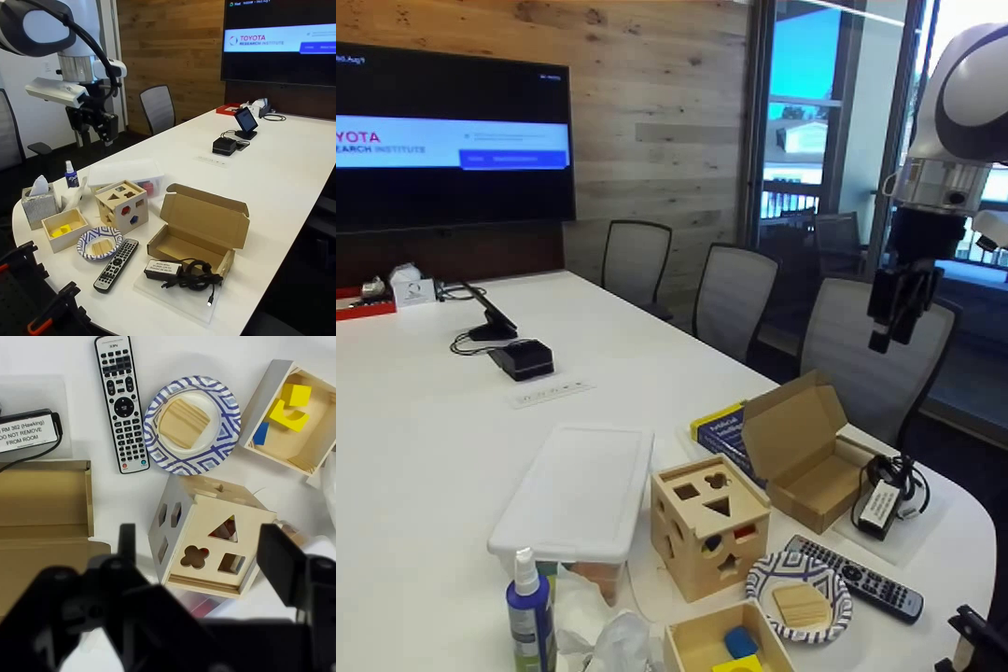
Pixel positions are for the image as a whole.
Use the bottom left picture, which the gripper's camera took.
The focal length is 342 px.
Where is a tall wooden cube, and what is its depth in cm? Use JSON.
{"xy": [202, 522], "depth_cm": 49.8}
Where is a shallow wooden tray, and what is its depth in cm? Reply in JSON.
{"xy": [260, 406], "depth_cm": 51.9}
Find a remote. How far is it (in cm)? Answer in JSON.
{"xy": [123, 406], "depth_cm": 51.9}
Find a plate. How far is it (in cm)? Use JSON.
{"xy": [228, 406], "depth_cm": 52.4}
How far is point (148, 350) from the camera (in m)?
0.505
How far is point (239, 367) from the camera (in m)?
0.526
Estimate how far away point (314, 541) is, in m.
0.603
